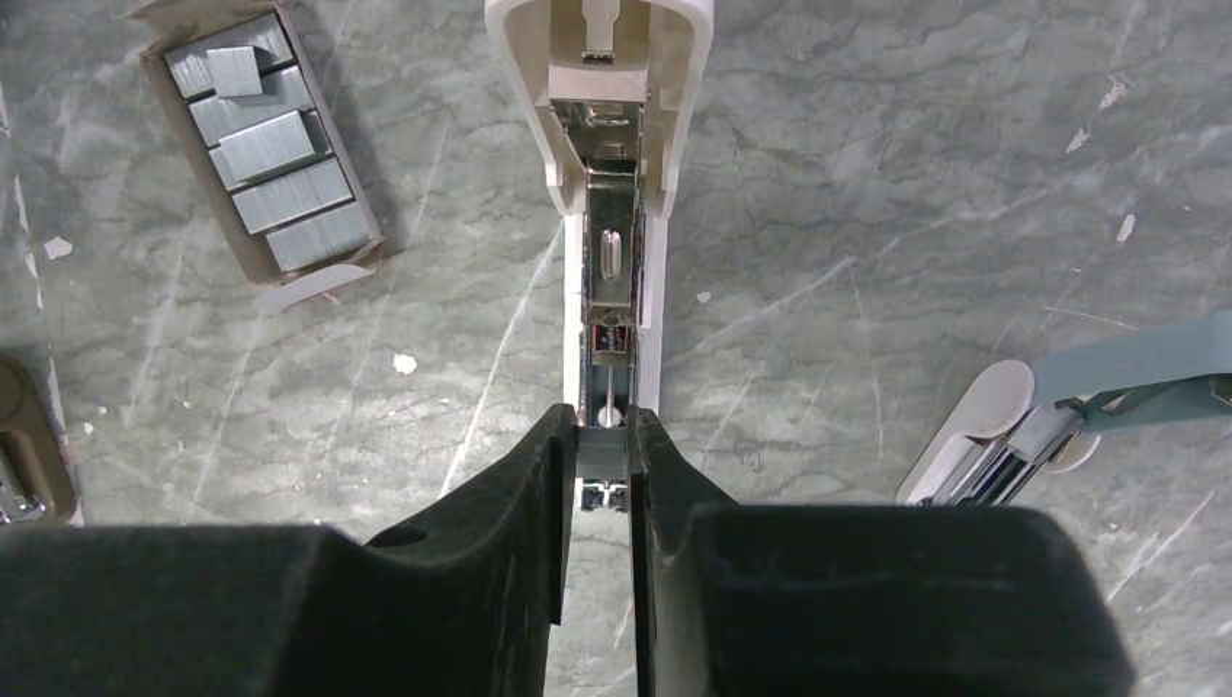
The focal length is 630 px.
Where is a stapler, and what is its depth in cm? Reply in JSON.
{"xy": [1148, 378], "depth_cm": 14.8}
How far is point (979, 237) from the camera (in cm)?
19.1
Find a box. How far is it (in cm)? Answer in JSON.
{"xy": [336, 272], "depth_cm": 19.4}
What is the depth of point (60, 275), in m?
0.197
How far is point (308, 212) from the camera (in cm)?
18.6
